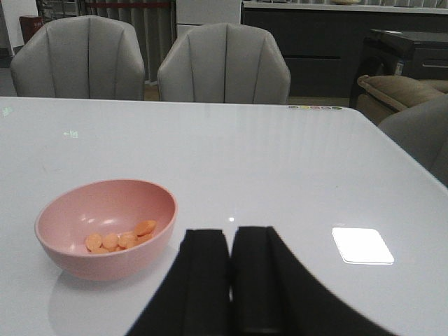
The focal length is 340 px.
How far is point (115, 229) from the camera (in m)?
0.400
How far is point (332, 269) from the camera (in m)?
0.369
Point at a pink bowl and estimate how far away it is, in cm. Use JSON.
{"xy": [105, 206], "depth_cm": 40.0}
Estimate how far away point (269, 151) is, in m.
0.641
